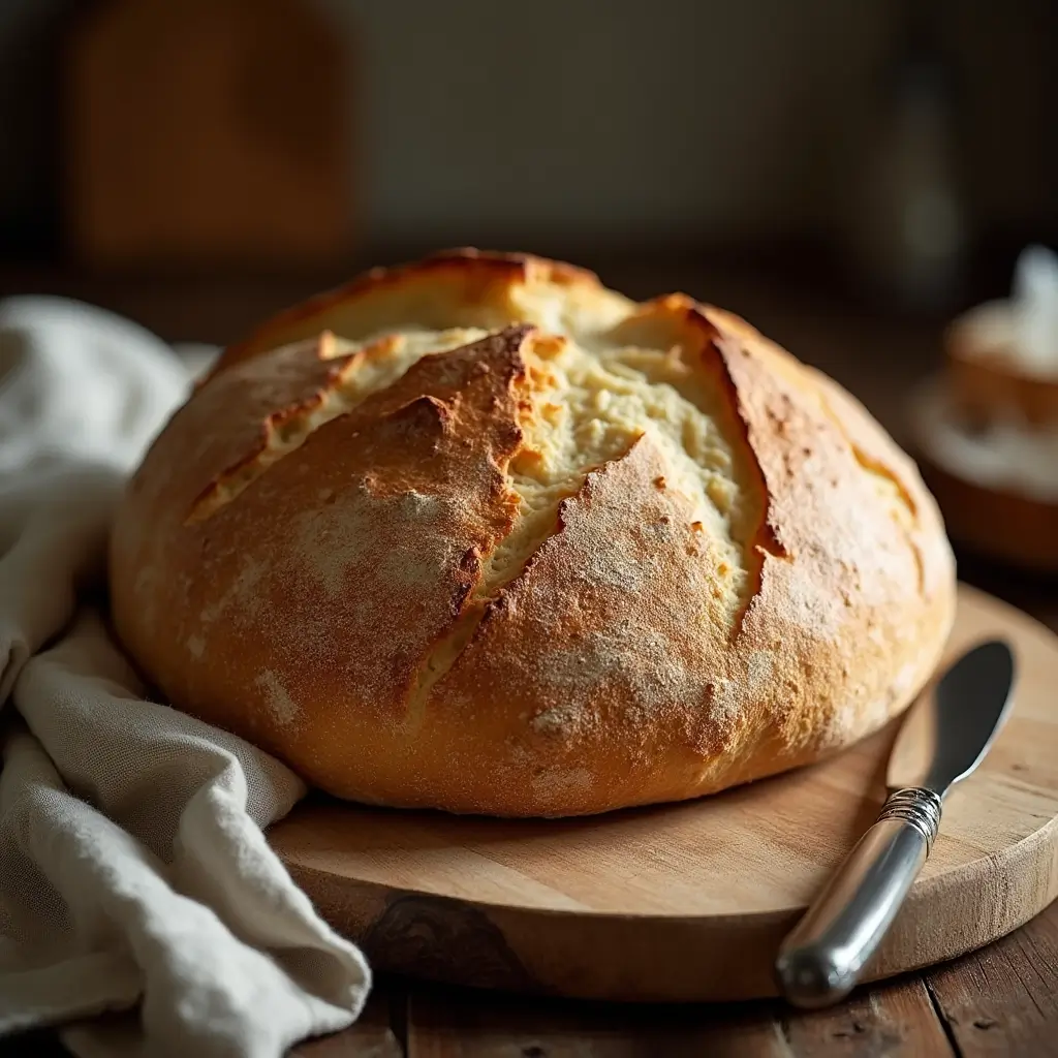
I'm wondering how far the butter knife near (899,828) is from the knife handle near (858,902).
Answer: It's about 4.4 cm.
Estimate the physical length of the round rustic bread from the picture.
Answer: 23.4 cm or so.
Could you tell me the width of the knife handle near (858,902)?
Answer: Maybe 1.8 cm.
